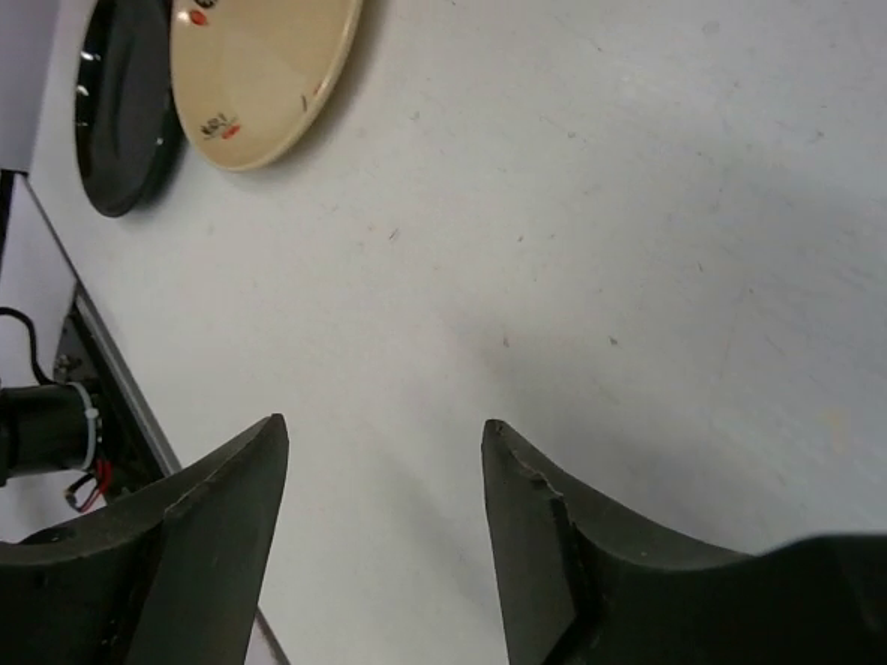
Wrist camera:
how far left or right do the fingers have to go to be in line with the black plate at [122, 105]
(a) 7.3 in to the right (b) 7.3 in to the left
b

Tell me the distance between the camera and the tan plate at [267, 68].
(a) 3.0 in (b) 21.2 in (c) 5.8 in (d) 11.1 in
d

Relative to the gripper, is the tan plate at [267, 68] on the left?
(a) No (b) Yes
b

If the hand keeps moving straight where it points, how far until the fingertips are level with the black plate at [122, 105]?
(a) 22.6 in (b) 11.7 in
b

